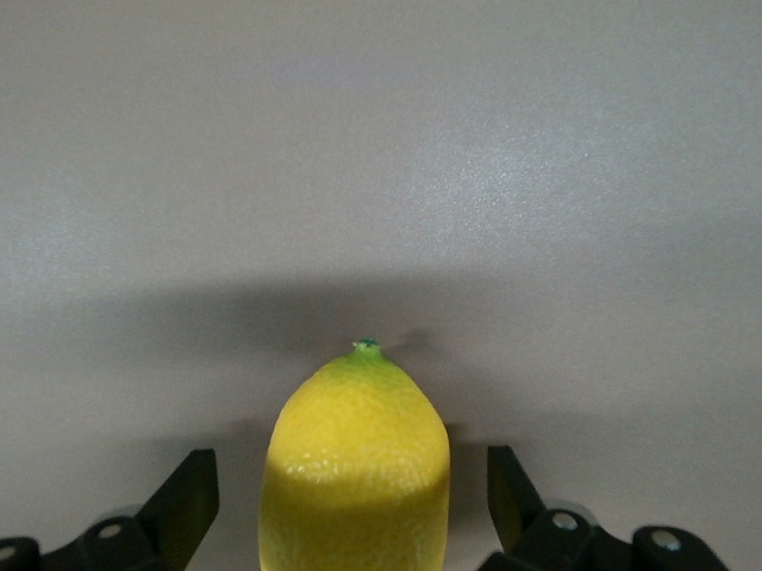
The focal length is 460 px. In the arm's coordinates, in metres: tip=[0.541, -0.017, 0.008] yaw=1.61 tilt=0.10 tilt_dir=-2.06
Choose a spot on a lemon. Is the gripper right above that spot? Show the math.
Lemon: at (355, 484)
Going straight down, the gripper lands at: (353, 454)
Gap right in the image ≈ 0.006 m
Gap up in the image ≈ 0.011 m, ignoring height (the point only appears below the landing spot because of the viewpoint)
Image right, in the arm's axes = (cos(yaw), sin(yaw)) = (cos(1.61), sin(1.61)) = (-0.039, 0.999)
Image up, in the arm's axes = (-sin(yaw), cos(yaw)) = (-0.999, -0.039)
Move = gap right * image right + gap up * image up = 0.006 * (-0.039, 0.999) + 0.011 * (-0.999, -0.039) = (-0.011, 0.006) m
Goal = tip + move = (0.541, -0.017) + (-0.011, 0.006) = (0.530, -0.011) m
Distance to move = sqrt((-0.011)^2 + 0.006^2) = 0.013 m
Lined up (within 0.02 m)? 0.013 < 0.02, so yes
